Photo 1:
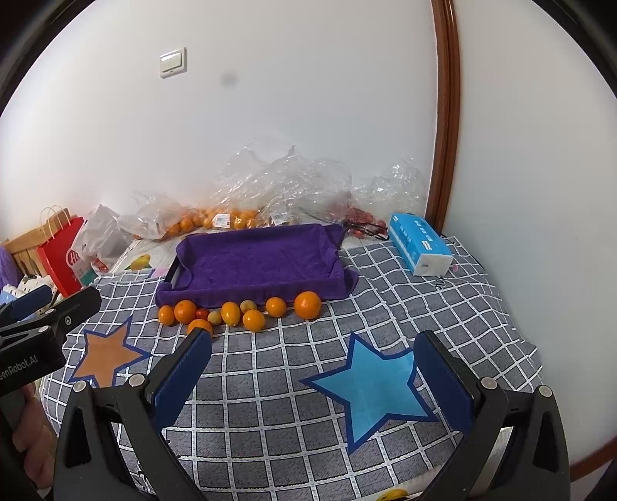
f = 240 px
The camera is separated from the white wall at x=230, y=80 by 47.3 cm.
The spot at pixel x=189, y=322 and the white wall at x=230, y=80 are 60.4 cm apart.
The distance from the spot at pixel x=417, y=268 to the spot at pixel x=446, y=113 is 49.6 cm.
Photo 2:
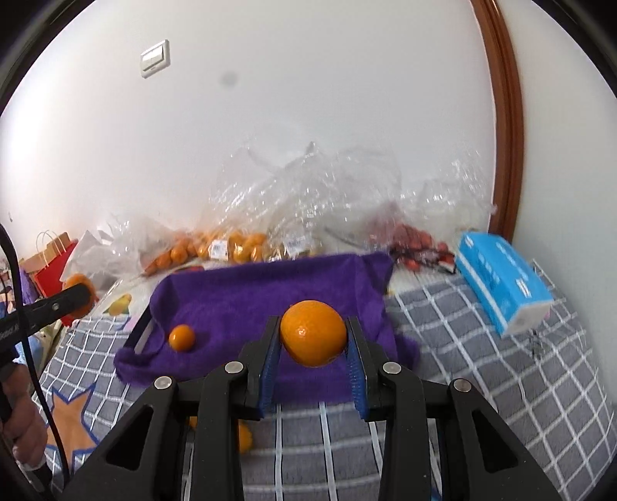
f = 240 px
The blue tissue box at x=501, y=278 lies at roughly 21.6 cm from the camera.
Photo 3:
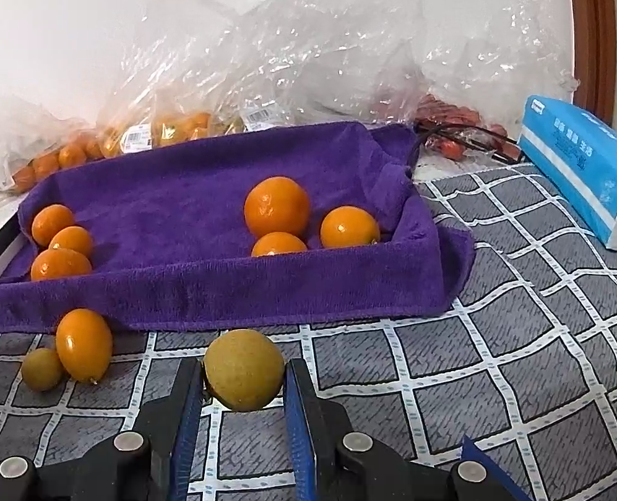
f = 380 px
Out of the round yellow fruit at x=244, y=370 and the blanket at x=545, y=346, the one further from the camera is the blanket.
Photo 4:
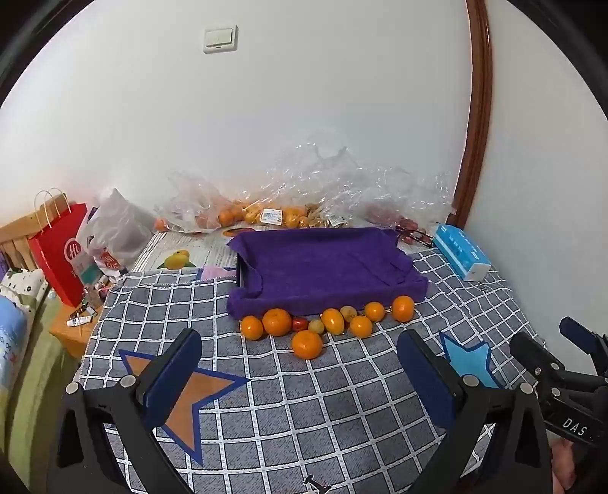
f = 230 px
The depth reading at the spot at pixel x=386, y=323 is 35.1 cm.
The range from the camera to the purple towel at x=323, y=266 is 45.7 cm.
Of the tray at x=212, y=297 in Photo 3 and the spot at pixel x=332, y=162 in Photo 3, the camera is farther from the spot at pixel x=332, y=162 in Photo 3.
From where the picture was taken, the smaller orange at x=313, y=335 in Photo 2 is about 9.8 cm away.
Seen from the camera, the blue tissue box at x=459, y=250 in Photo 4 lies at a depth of 44.5 cm.
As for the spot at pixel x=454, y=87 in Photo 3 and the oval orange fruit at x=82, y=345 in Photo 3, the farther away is the spot at pixel x=454, y=87 in Photo 3.
